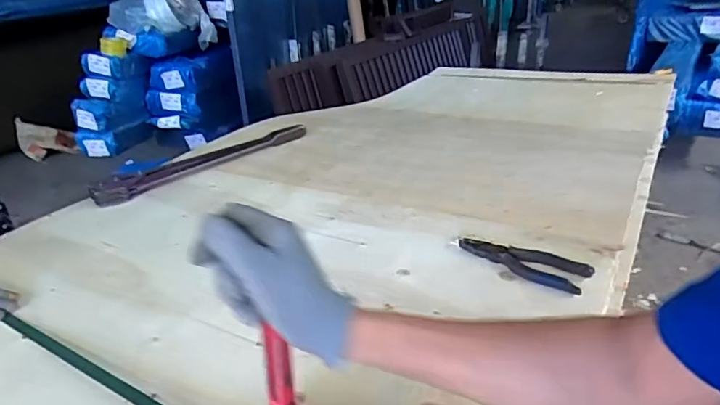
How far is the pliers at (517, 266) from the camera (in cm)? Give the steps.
Opposite edges: (458, 238), (589, 277)
Real size across the view ≈ 19.7 cm
Size in pixels = √((589 − 458)² + (277 − 238)²) = 137 px
Focal length ≈ 520 px
Depth = focal length × real size ÷ size in pixels = 520 × 19.7 ÷ 137 = 74.8 cm
